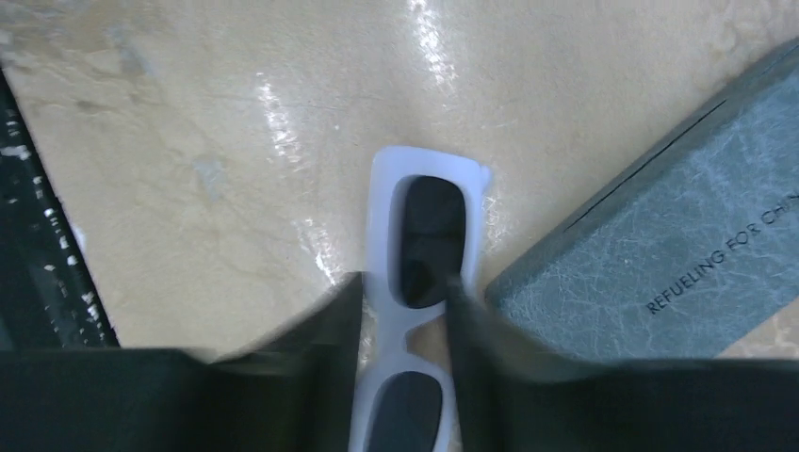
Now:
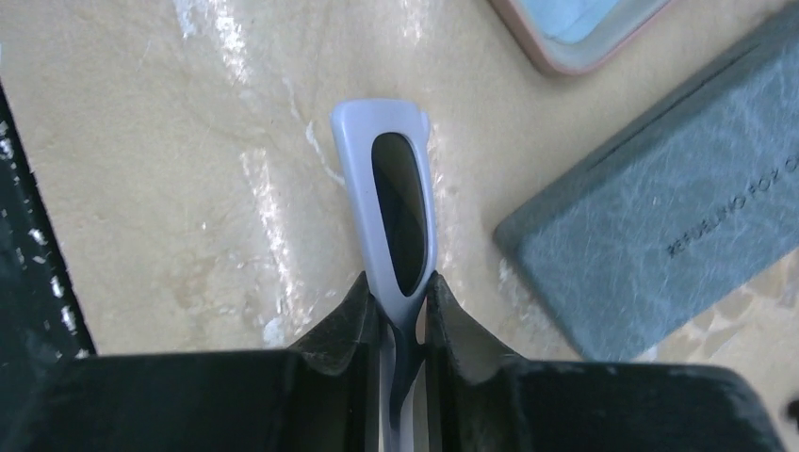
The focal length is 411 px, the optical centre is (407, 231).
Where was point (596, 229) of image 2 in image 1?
[570, 291]
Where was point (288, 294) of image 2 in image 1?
hidden
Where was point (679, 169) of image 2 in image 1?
[648, 229]
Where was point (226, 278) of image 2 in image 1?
hidden
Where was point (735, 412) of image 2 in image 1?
on the gripper
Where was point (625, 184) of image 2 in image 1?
[593, 247]
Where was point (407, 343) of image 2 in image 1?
moved
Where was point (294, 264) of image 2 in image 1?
hidden
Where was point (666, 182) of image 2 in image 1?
[636, 242]
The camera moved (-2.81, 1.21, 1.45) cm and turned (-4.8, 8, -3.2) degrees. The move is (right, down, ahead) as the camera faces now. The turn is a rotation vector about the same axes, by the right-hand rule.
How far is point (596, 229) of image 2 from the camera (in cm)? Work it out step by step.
In image 1: (570, 291)
Lens distortion: small
With the camera's turn undone = (570, 291) rotated by (4.8, -8, 3.2) degrees = (503, 261)
Shift in x = 503 - 596 = -93 px
Pixels from centre = 503 - 407 = 96 px
Depth = (focal length · move right - pixels from centre · move ahead) / shift = (411 · (-2.81) - 96 · 1.45) / (-93) = (-1154.91 - 139.2) / (-93) = -1294.11 / (-93) = 13.9 cm
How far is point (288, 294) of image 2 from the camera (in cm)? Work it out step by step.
In image 1: hidden, so can't triangulate
Depth ≈ 17.0 cm
